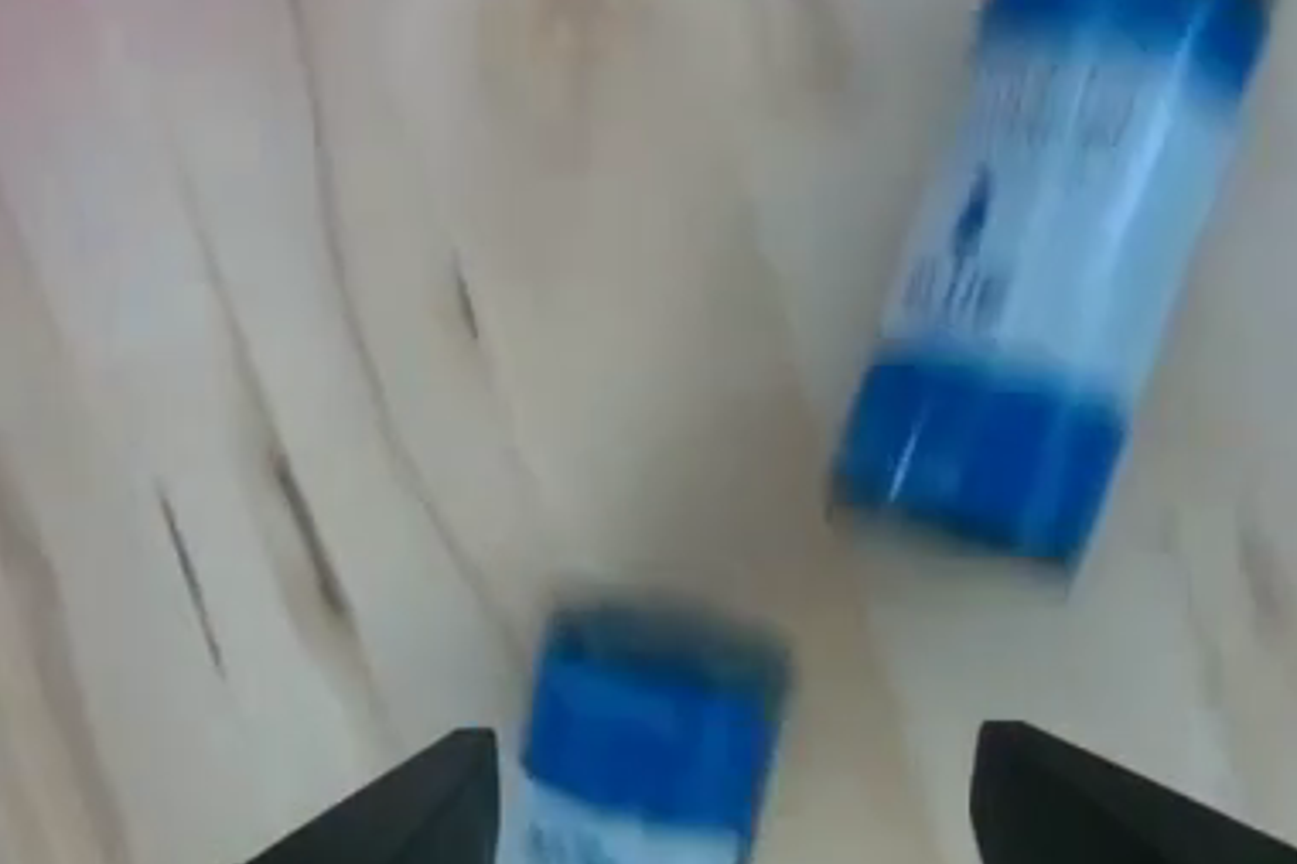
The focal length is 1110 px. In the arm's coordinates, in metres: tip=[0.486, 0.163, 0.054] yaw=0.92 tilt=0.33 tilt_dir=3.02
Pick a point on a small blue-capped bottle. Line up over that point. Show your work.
Small blue-capped bottle: pixel (578, 845)
Spot straight below the gripper: (777, 699)
Error right in the picture ≈ -0.024 m
Error up in the picture ≈ -0.016 m
Picture right, in the arm's axes = (cos(yaw), sin(yaw)) = (cos(0.92), sin(0.92)) = (0.606, 0.796)
Picture up, in the arm's axes = (-sin(yaw), cos(yaw)) = (-0.796, 0.606)
Move = error right × picture right + error up × picture up = -0.024 × (0.606, 0.796) + (-0.016) × (-0.796, 0.606) = (-0.002, -0.029) m
Target = tip + move = (0.486, 0.163) + (-0.002, -0.029) = (0.484, 0.134) m
Length of the move = √((-0.002)² + (-0.029)²) = 0.029 m
Lined up before moving (within 0.02 m)? 0.029 ≥ 0.02, so no
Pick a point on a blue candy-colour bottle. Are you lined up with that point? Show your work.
Blue candy-colour bottle: pixel (1070, 196)
Spot straight below the gripper: (777, 699)
Error right in the picture ≈ 0.035 m
Error up in the picture ≈ 0.063 m
Picture right, in the arm's axes = (cos(yaw), sin(yaw)) = (cos(0.92), sin(0.92)) = (0.606, 0.796)
Picture up, in the arm's axes = (-sin(yaw), cos(yaw)) = (-0.796, 0.606)
Move = error right × picture right + error up × picture up = 0.035 × (0.606, 0.796) + 0.063 × (-0.796, 0.606) = (-0.029, 0.066) m
Target = tip + move = (0.486, 0.163) + (-0.029, 0.066) = (0.457, 0.229) m
Length of the move = √((-0.029)² + 0.066²) = 0.072 m
Lined up (within 0.02 m)? 0.072 ≥ 0.02, so no
